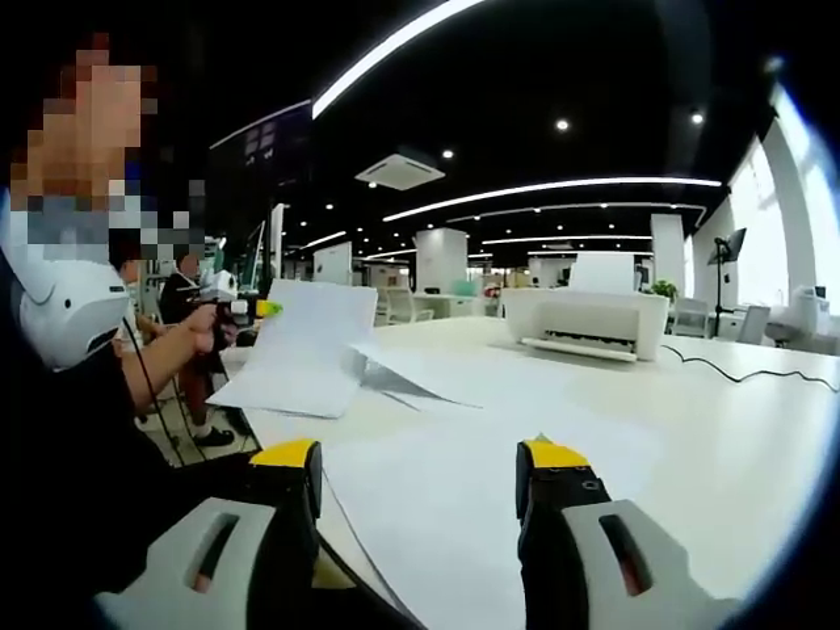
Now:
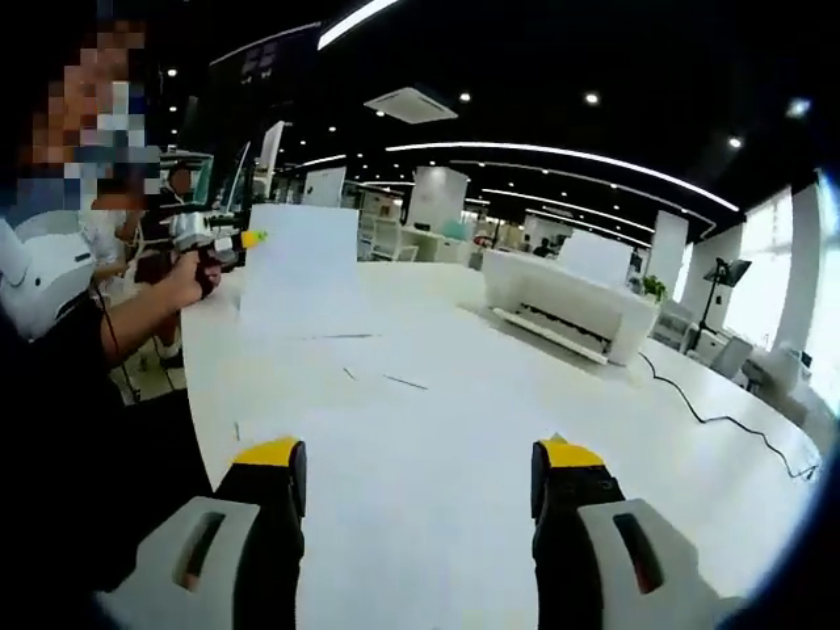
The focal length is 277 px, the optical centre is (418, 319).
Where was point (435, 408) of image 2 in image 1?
[492, 421]
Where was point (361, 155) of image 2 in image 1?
[361, 229]
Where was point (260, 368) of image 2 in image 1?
[318, 412]
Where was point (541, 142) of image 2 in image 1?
[527, 182]
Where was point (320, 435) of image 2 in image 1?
[393, 455]
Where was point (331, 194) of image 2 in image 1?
[341, 270]
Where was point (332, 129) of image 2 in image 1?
[329, 207]
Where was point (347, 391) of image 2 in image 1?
[407, 420]
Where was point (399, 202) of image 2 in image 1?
[405, 271]
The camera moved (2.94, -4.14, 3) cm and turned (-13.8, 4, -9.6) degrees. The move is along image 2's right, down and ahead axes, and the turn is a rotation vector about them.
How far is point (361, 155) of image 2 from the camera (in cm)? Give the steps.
In image 1: (361, 229)
Lens distortion: too large to triangulate
Estimated depth ≈ 480.3 cm
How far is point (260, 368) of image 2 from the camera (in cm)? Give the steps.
In image 1: (318, 412)
Lens distortion: too large to triangulate
Estimated depth ≈ 27.4 cm
